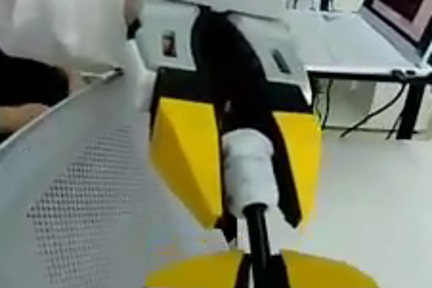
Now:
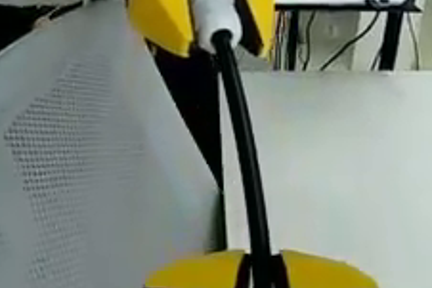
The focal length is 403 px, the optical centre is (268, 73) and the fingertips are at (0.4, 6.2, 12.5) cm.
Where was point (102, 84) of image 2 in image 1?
[124, 157]
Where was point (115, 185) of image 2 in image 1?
[132, 259]
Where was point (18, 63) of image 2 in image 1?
[42, 138]
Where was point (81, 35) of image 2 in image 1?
[106, 110]
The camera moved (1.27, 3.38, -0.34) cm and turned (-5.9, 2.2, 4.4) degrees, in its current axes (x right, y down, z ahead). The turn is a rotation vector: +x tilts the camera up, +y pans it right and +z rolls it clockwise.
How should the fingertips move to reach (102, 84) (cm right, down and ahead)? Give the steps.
Match in image 1: (124, 157)
Lens distortion: too large to triangulate
Depth ≈ 28.4 cm
Right of the camera ≈ -12.5 cm
Down from the camera ≈ 0.9 cm
From the fingertips = (right, down, depth) - fingertips = (-12.5, 0.9, 28.4) - (0.4, 6.2, 12.5) = (-12.9, -5.3, 15.9) cm
Is that point where the fingertips would close? no
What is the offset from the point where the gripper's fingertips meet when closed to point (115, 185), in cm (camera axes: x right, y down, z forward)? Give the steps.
Match in image 1: (132, 259)
Lens distortion: too large to triangulate
Depth ≈ 26.9 cm
Right of the camera ≈ -11.1 cm
Down from the camera ≈ 8.2 cm
From the fingertips = (right, down, depth) - fingertips = (-11.1, 8.2, 26.9) - (0.4, 6.2, 12.5) = (-11.5, 2.0, 14.4) cm
Is that point where the fingertips would close? no
